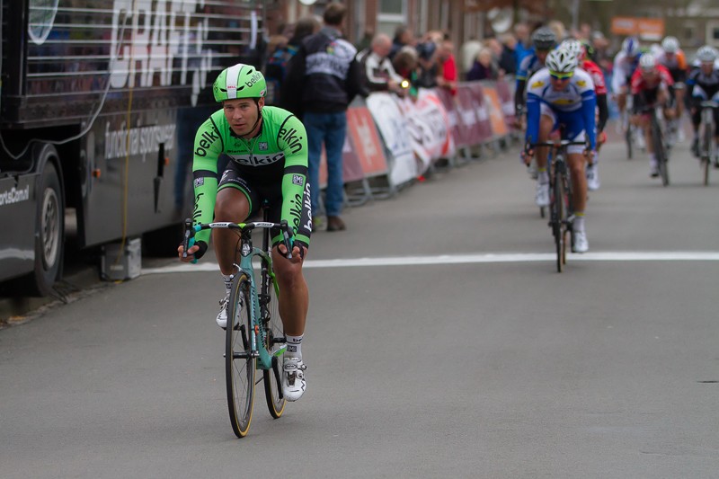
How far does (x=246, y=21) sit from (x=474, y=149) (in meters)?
12.2

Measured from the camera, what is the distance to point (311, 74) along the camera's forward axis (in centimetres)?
1521

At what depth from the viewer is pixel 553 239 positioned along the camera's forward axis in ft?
49.4

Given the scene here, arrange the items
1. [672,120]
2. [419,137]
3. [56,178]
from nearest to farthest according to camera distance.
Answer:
1. [56,178]
2. [419,137]
3. [672,120]

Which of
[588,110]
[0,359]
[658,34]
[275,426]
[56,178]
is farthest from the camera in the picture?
[658,34]

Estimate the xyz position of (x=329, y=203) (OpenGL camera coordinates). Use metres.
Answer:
(-0.32, 0.39, -15.55)

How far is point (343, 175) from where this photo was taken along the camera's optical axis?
707 inches

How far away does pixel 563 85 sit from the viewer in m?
13.2

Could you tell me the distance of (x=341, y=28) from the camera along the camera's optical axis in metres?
16.0

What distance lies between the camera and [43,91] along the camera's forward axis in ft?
34.5

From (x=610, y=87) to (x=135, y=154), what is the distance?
107ft

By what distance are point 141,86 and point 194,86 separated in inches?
58.4

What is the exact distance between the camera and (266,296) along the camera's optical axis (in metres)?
7.23

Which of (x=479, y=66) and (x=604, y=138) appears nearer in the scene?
(x=604, y=138)

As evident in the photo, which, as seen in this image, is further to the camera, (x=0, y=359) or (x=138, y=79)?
(x=138, y=79)

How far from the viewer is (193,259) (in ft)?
22.3

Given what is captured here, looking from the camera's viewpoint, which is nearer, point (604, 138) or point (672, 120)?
point (604, 138)

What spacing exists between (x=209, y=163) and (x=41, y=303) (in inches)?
179

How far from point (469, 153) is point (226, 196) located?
19.1m

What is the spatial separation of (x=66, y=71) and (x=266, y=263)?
168 inches

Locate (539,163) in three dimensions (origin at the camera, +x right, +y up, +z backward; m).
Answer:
(1.88, 0.80, -15.13)

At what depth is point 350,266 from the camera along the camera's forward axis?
13.0 meters

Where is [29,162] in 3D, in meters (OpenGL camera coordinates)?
(-2.43, 0.57, -10.66)
